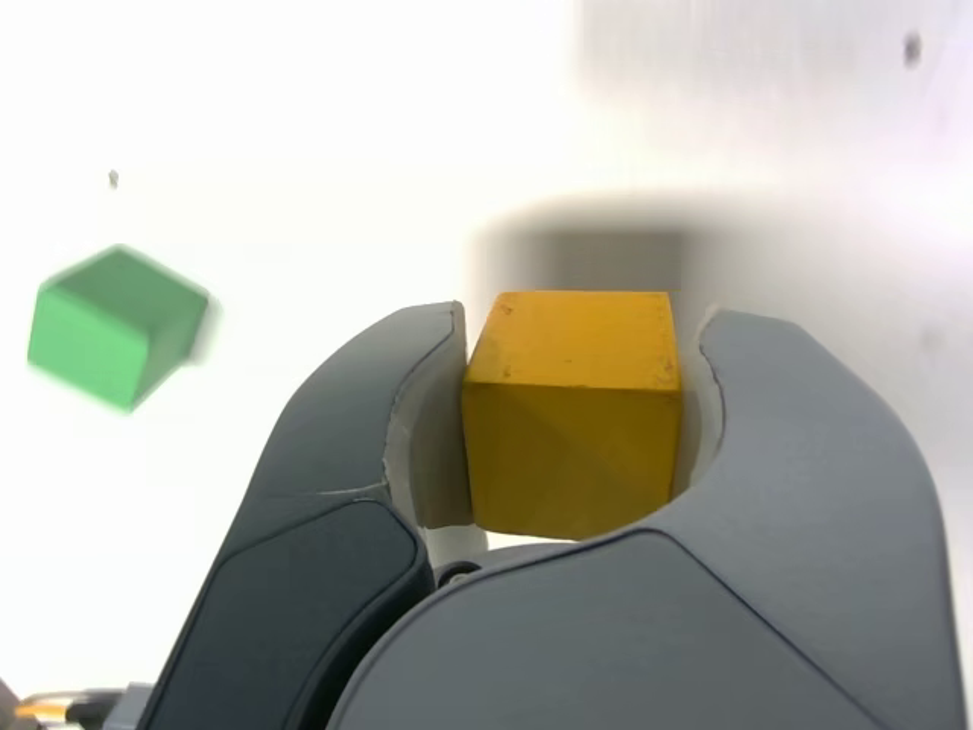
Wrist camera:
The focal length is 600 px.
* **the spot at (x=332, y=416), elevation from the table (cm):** 13.3
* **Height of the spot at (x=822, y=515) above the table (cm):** 15.2
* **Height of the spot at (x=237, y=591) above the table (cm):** 16.2
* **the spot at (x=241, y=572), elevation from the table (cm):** 16.0
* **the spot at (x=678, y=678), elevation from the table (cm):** 17.1
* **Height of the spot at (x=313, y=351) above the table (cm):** 0.0
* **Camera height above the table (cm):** 20.2
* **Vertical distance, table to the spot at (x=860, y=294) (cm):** 0.0
